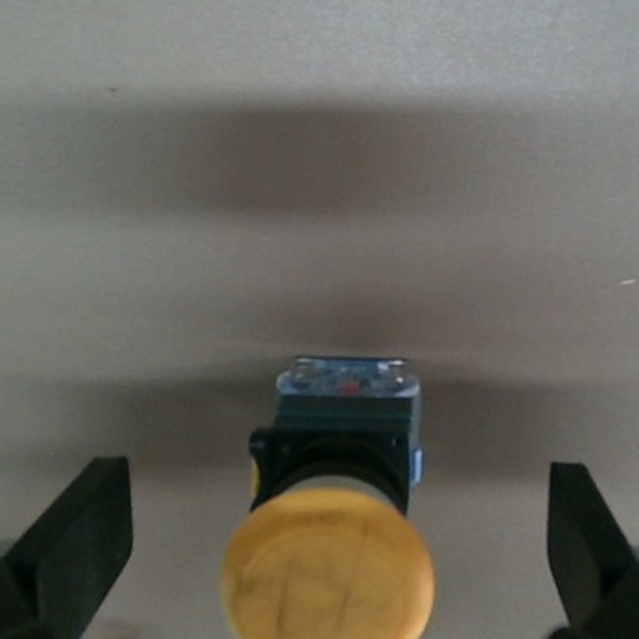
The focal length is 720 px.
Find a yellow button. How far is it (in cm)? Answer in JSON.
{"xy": [325, 573], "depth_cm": 12.4}
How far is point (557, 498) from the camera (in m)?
0.139
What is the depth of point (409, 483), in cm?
16.4
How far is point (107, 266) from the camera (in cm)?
19.2
